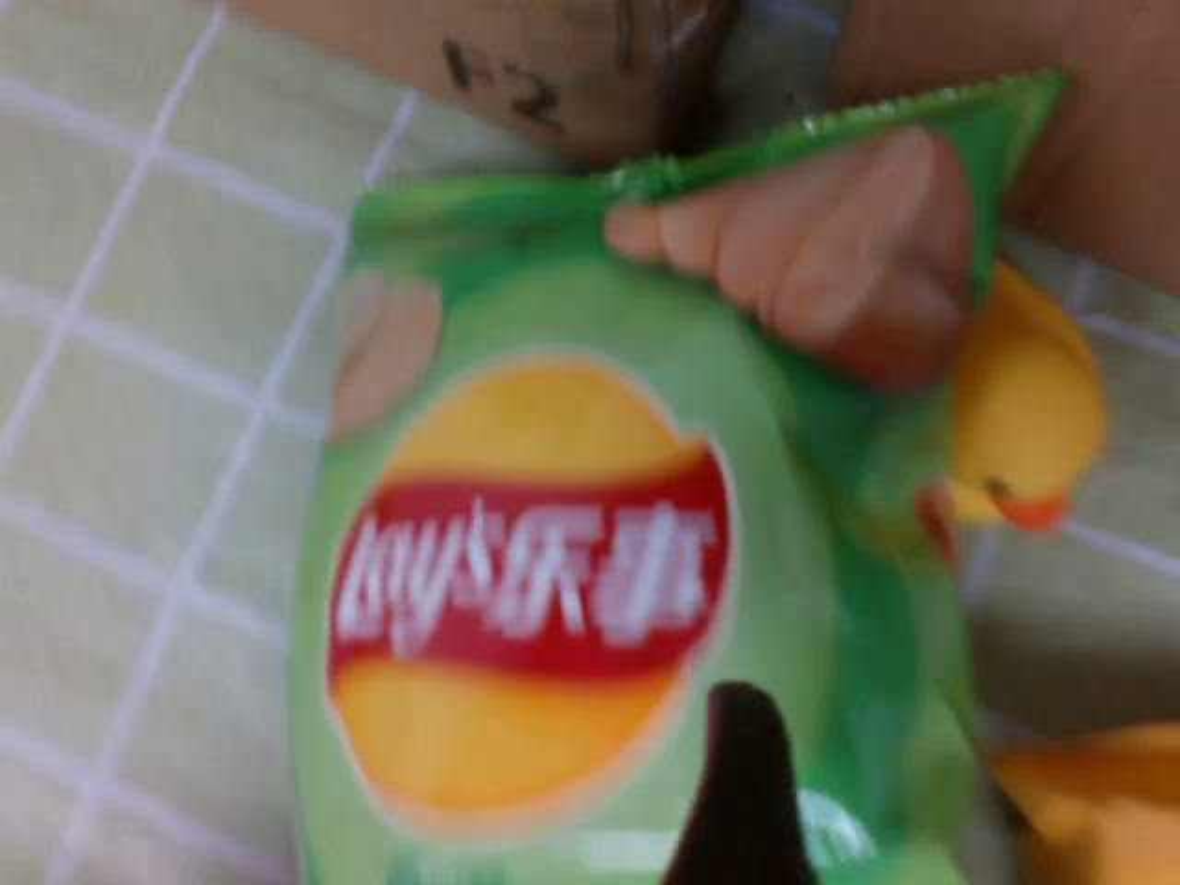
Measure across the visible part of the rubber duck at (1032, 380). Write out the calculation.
Actual size ≈ 4.1 cm
Endpoints: (1014, 524), (1044, 294)
Apparent size = sqrt((1044 - 1014)^2 + (524 - 294)^2) = 232 px
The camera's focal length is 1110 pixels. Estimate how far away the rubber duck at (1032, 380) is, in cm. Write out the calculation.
Distance from the camera = focal length * actual size / apparent size = 1110 * 4.1 / 232 = 19.6 cm
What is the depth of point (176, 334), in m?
0.237
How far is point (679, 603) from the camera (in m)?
0.144
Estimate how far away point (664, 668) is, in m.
0.143
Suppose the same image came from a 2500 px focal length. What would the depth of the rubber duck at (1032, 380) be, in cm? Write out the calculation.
Distance from the camera = focal length * actual size / apparent size = 2500 * 4.1 / 232 = 44.2 cm
